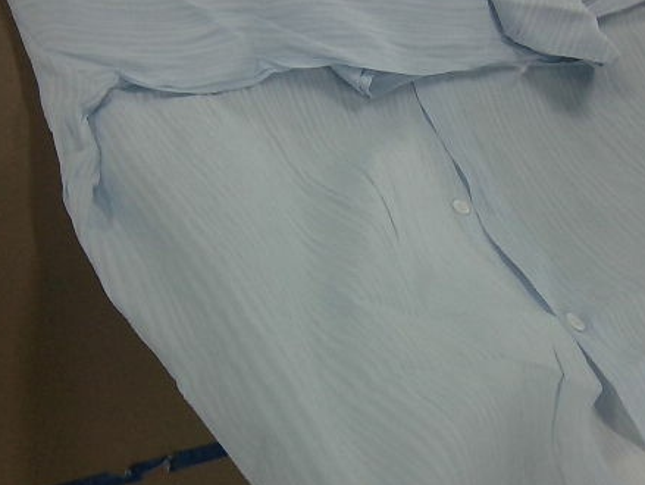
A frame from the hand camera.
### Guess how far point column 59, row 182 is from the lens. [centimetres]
41.2 cm or so.

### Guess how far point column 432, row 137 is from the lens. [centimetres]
42.4 cm or so.

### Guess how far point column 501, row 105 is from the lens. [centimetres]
44.5 cm or so.

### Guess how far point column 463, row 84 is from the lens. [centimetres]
44.3 cm or so.

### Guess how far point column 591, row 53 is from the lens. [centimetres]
46.0 cm or so.

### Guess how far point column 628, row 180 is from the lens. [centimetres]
44.4 cm or so.

